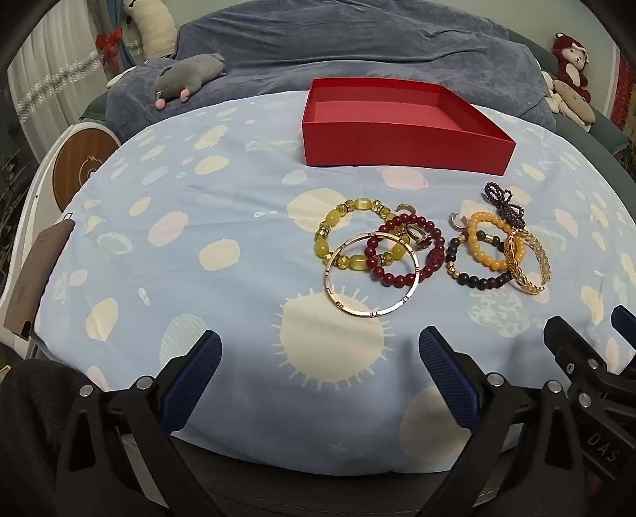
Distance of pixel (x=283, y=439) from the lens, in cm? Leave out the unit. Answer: 10.0
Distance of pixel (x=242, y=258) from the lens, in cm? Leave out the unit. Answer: 17.5
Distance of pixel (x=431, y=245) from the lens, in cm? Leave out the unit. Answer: 17.2
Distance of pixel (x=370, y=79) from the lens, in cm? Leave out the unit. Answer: 33.8
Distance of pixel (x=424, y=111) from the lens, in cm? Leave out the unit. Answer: 34.2
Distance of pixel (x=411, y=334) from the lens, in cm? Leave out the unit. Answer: 13.2
